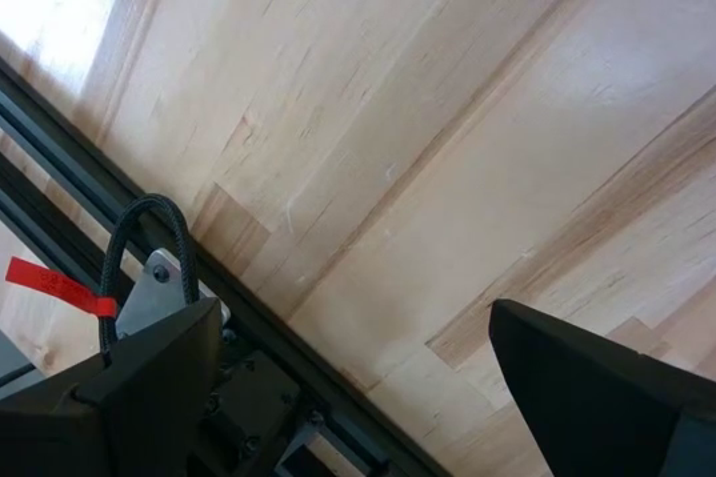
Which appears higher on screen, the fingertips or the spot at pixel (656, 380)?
The fingertips
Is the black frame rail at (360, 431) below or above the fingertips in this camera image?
Below
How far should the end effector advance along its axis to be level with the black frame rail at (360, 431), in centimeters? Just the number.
6.5
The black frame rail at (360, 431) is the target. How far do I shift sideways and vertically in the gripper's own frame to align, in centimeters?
right 1.0, down 9.9
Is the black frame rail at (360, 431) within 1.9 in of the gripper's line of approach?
No
